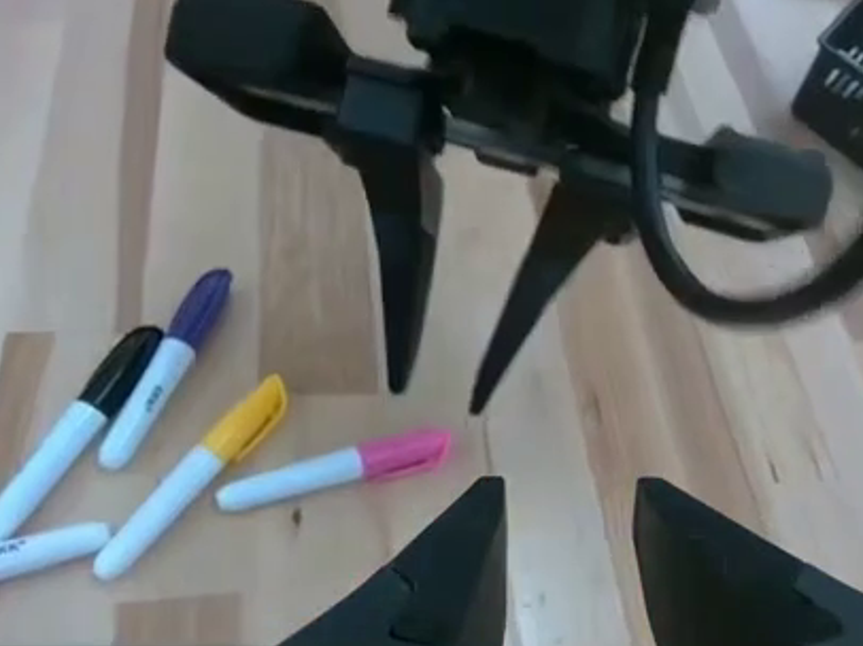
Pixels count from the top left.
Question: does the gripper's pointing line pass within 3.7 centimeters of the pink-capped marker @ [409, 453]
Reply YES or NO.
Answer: NO

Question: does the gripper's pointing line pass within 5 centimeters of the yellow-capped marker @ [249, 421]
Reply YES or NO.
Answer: NO

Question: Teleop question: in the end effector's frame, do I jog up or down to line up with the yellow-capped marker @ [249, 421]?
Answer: You'd move down.

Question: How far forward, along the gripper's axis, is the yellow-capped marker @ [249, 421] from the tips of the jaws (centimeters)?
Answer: 13.2 centimeters forward.

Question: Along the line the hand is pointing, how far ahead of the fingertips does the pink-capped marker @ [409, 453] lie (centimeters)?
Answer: 14.1 centimeters from the fingertips.

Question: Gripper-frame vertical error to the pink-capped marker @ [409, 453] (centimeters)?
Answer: Shift 6.3 centimeters down.

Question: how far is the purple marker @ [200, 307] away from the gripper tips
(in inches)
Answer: Approximately 8.1 inches.

